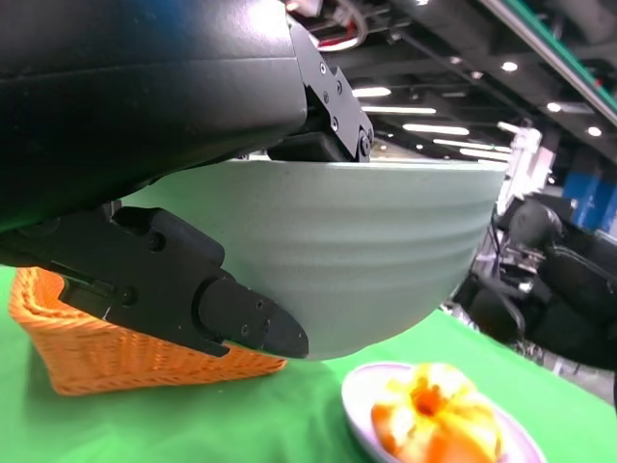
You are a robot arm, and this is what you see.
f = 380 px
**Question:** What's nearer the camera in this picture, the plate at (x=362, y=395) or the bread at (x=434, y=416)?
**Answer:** In the comparison between the plate at (x=362, y=395) and the bread at (x=434, y=416), the closer to the camera is the bread.

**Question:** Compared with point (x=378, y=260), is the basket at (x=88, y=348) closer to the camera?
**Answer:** Nope

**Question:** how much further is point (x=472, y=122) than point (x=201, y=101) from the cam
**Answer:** The extra depth of point (x=472, y=122) over point (x=201, y=101) is 548.4cm.

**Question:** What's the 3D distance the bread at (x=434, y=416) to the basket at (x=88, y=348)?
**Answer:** The straight-line distance between the bread at (x=434, y=416) and the basket at (x=88, y=348) is 28.7cm.

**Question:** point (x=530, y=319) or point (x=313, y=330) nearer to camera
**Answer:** Of point (x=530, y=319) and point (x=313, y=330), the camera is closer to point (x=313, y=330).

